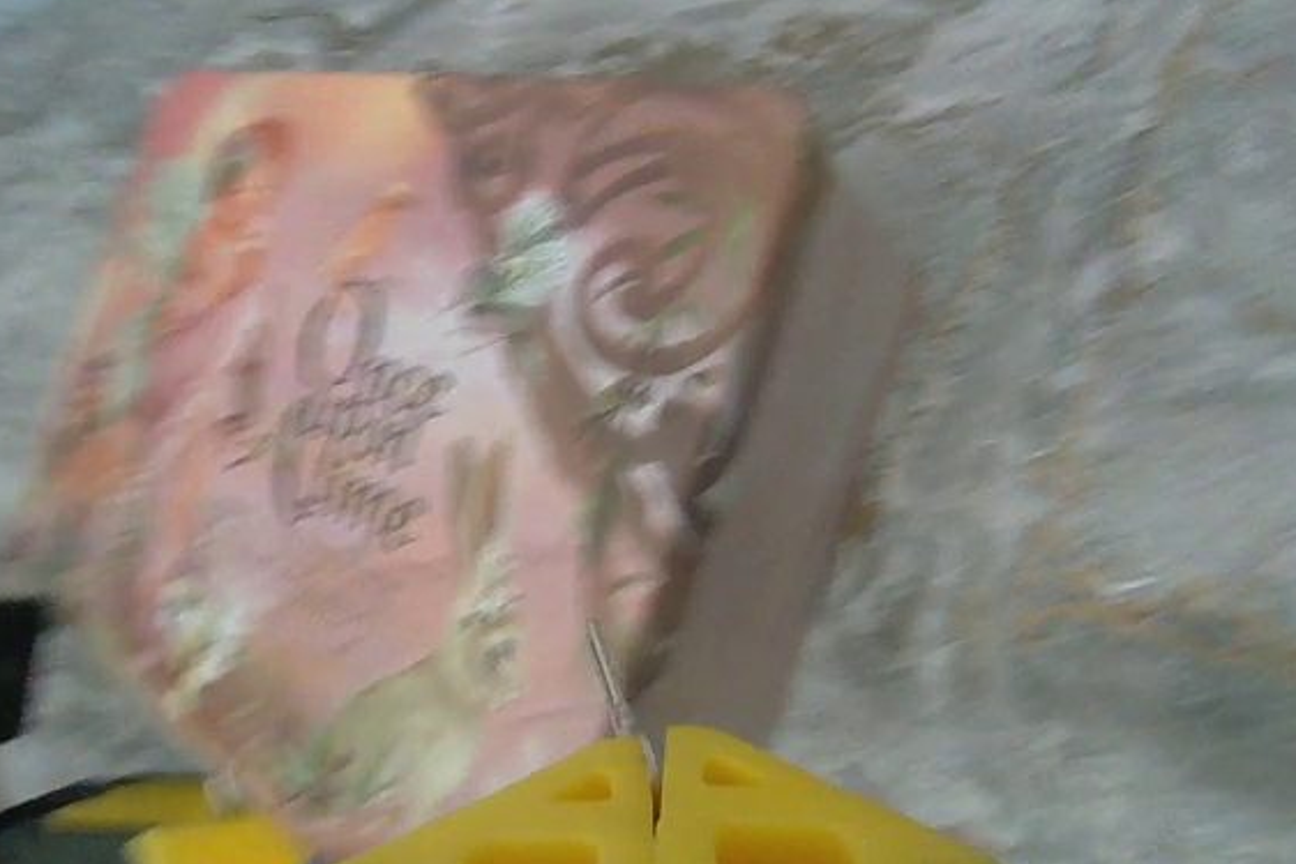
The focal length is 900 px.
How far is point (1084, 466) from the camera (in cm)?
20.7
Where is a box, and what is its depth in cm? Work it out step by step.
Pixel: (434, 418)
Edges: (330, 855), (561, 80)
Size in the image = √((561 - 330)² + (855 - 80)²) = 809 px
True size ≈ 17.5 cm
Depth = focal length · true size / size in the image = 900 · 17.5 / 809 = 19.5 cm
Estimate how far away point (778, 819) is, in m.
0.072
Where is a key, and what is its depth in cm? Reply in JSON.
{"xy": [609, 683], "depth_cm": 16.5}
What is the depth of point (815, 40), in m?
0.269
